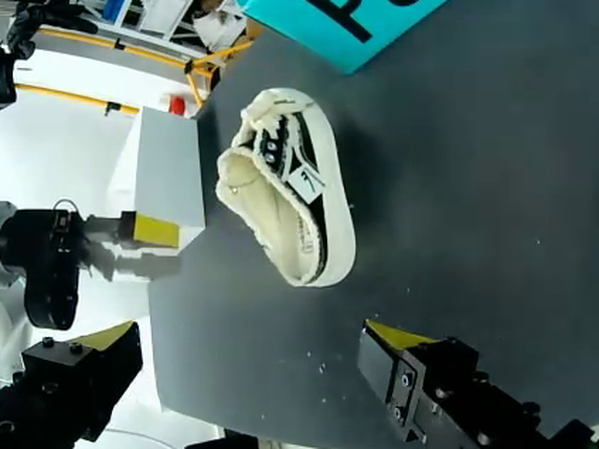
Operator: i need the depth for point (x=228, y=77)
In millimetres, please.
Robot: About 569 millimetres from the camera.
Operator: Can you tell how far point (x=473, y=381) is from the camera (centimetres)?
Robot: Looks like 6.1 centimetres.
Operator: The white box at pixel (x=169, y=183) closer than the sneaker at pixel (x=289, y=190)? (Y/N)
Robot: N
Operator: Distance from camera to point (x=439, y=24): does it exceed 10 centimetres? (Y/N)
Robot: Y
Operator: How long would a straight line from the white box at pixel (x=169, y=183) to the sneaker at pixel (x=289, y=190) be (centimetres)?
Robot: Roughly 35.2 centimetres in a straight line.
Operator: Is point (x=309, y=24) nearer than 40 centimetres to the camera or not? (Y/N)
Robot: Y
